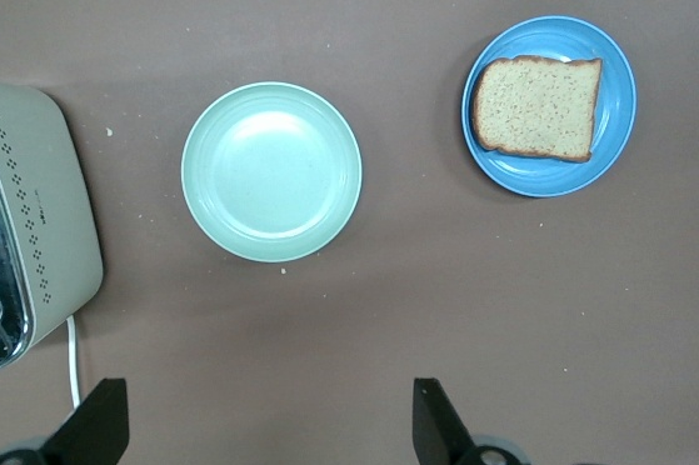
(1) What distance is the toaster near [0, 259] from the camera at?
A) 80.0 centimetres
B) 18.0 centimetres
C) 37.9 centimetres
Solution: C)
(2) Does a 7.8 centimetres opening suffice to grasp the bread near [533, 106] across its width?
A) Yes
B) No
Solution: B)
(3) Let's figure out how wide the blue plate near [564, 38] is.
A) 41.7 centimetres
B) 19.7 centimetres
Solution: B)
(4) how far away is the blue plate near [564, 38] from the camera in this shot
A) 54.3 centimetres
B) 78.2 centimetres
Solution: A)
(5) I'd like the distance from the camera to the bread near [533, 106].
A) 103.8 centimetres
B) 53.5 centimetres
Solution: B)
